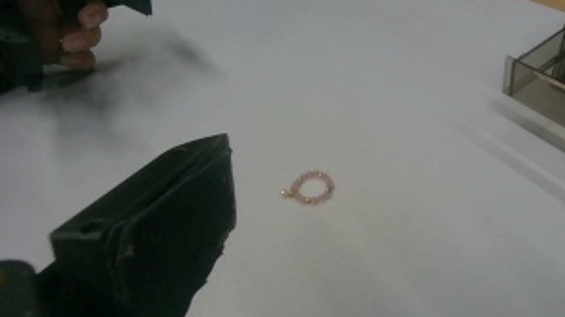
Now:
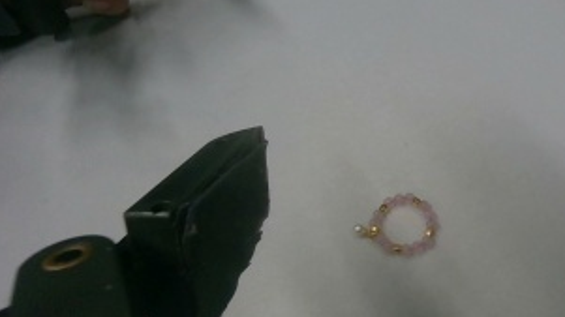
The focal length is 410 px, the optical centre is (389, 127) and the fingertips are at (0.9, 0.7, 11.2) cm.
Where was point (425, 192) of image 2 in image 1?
[326, 169]
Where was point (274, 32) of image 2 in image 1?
[218, 79]
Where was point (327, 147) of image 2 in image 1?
[260, 147]
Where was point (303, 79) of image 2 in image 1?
[240, 107]
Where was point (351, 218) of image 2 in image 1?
[279, 186]
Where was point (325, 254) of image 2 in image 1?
[262, 210]
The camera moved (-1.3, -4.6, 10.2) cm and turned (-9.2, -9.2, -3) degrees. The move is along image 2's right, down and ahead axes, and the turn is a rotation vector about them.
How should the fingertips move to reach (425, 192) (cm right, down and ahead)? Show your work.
Match in image 1: (326, 169)
Lens distortion: small
With the camera's turn undone = (326, 169) rotated by (9.2, 9.2, 3) degrees = (392, 101)
Disparity in y = 101 − 192 = -91 px
Pixels from centre = 101 − 127 = -26 px
Depth = (focal length × move down − pixels from centre × move ahead) ÷ disparity = (410 × (-4.6) − (-26) × 10.2) ÷ (-91) = (-1886 − (-265.2)) ÷ (-91) = -1620.8 ÷ (-91) = 17.8 cm
Right of the camera = (x − centre x) × depth ÷ focal length = (425 − 389) × 17.8 ÷ 410 = 1.6 cm
Down from the camera = (y − centre y) × depth ÷ focal length = (192 − 127) × 17.8 ÷ 410 = 2.8 cm
From the fingertips = (right, down, depth) − fingertips = (1.6, 2.8, 17.8) − (0.9, 0.7, 11.2) = (0.7, 2.1, 6.6) cm
If I closed now, would that point be between the fingertips? no
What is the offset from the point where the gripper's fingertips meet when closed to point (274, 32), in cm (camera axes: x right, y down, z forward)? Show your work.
Match in image 1: (218, 79)
Lens distortion: small
With the camera's turn undone = (218, 79) rotated by (9.2, 9.2, 3) degrees = (291, 7)
Disparity in y = 7 − 32 = -25 px
Pixels from centre = 7 − 127 = -120 px
Depth = (focal length × move down − pixels from centre × move ahead) ÷ disparity = (410 × (-4.6) − (-120) × 10.2) ÷ (-25) = (-1886 − (-1224)) ÷ (-25) = -662 ÷ (-25) = 26.5 cm
Right of the camera = (x − centre x) × depth ÷ focal length = (274 − 389) × 26.5 ÷ 410 = -7.4 cm
Down from the camera = (y − centre y) × depth ÷ focal length = (32 − 127) × 26.5 ÷ 410 = -6.1 cm
From the fingertips = (right, down, depth) − fingertips = (-7.4, -6.1, 26.5) − (0.9, 0.7, 11.2) = (-8.3, -6.8, 15.3) cm
If I closed now, would that point be between the fingertips? no
